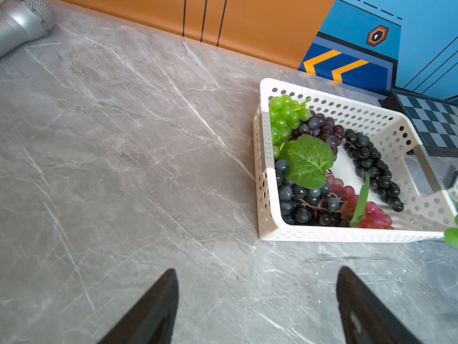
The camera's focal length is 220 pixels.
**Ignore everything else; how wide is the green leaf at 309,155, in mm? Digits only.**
67

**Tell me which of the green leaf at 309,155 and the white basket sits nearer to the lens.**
green leaf

